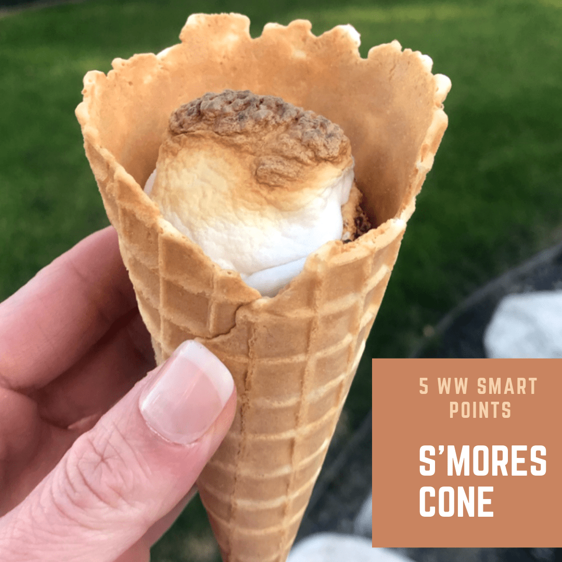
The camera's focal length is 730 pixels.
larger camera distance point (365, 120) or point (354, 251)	Point (365, 120).
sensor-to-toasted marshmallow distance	0.118 m.
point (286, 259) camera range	0.119 m.
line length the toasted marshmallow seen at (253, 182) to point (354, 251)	0.022 m.
